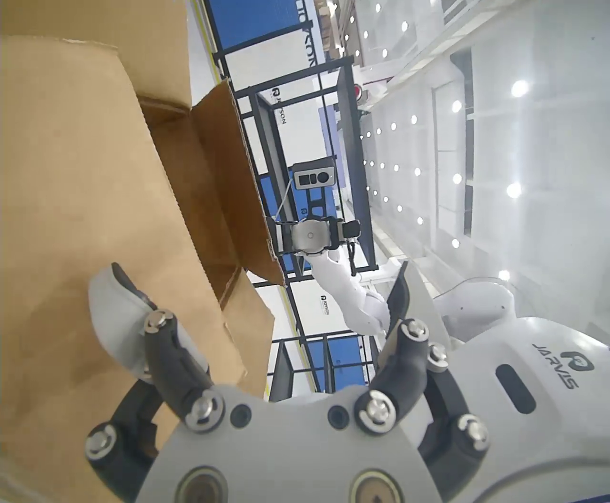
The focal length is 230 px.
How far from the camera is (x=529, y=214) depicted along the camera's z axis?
11.492 ft

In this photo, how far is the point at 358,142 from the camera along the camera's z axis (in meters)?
0.806

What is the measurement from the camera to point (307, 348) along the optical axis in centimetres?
379.0

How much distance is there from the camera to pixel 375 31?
4071mm

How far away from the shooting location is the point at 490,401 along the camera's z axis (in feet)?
0.887

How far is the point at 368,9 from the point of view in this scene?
389.7cm

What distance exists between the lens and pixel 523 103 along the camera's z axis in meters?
3.040

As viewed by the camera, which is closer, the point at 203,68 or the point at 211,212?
the point at 211,212

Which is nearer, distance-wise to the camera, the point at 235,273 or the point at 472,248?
the point at 235,273

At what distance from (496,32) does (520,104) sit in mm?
1164

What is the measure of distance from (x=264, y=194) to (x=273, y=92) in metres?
1.184

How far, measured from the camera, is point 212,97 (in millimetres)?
255

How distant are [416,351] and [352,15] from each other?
19.868 ft

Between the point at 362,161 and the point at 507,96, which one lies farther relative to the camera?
the point at 507,96

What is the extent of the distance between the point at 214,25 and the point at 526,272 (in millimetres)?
5903

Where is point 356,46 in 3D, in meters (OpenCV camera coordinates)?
(1.261, -4.074, 4.234)

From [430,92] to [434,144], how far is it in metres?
0.965

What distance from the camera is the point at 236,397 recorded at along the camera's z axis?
0.196ft

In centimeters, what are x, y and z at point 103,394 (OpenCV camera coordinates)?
(-10.2, 7.5, 11.6)

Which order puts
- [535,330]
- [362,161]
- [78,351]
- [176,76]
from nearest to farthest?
[78,351] < [176,76] < [535,330] < [362,161]

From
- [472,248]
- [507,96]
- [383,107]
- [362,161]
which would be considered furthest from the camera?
[383,107]

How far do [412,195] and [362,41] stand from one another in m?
3.283

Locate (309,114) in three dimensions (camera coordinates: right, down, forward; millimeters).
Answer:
(208, -1644, 2622)
